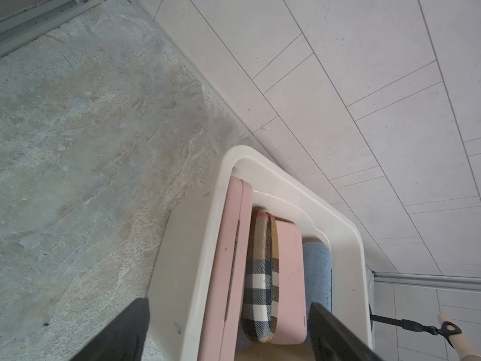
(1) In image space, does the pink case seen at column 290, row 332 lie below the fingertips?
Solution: Yes.
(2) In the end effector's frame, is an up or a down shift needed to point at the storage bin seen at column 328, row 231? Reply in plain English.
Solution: In the gripper's frame, pointing straight at the storage bin seen at column 328, row 231 requires the gripper to move down.
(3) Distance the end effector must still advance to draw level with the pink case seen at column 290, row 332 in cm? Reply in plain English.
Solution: Depth-wise, along the approach, the pink case seen at column 290, row 332 lies in front of the fingers by 8.7 centimeters.
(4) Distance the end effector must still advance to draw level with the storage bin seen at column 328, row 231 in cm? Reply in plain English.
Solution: Depth-wise, along the approach, the storage bin seen at column 328, row 231 lies in front of the fingers by 21.8 centimeters.
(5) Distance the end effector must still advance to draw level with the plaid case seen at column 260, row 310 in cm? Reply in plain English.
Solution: Depth-wise, along the approach, the plaid case seen at column 260, row 310 lies in front of the fingers by 9.1 centimeters.
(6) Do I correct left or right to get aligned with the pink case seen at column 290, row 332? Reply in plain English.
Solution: Relative to my fingers, the pink case seen at column 290, row 332 is on my right.
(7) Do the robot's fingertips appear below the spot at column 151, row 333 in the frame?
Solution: No.
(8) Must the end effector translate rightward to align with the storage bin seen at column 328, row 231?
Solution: yes
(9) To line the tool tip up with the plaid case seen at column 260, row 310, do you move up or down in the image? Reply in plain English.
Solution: Pointing the TCP at the plaid case seen at column 260, row 310 means moving it in the image down.
